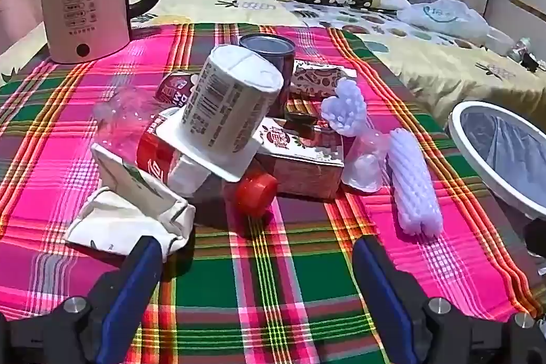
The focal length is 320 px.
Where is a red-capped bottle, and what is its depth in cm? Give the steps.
Location: (256, 190)
Edges: (241, 213), (269, 173)
Apparent size = sqrt((269 - 241)^2 + (213 - 173)^2) = 49 px
True size ≈ 3.0 cm
Distance = focal length * true size / apparent size = 320 * 3.0 / 49 = 19.6 cm
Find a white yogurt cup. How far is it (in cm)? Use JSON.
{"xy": [232, 109], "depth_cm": 17.5}
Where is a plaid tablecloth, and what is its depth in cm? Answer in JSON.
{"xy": [261, 292], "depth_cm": 18.3}
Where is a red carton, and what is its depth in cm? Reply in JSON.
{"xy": [303, 156], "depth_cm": 23.2}
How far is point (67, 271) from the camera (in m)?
0.174
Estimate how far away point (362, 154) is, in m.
0.249
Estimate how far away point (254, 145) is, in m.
0.227
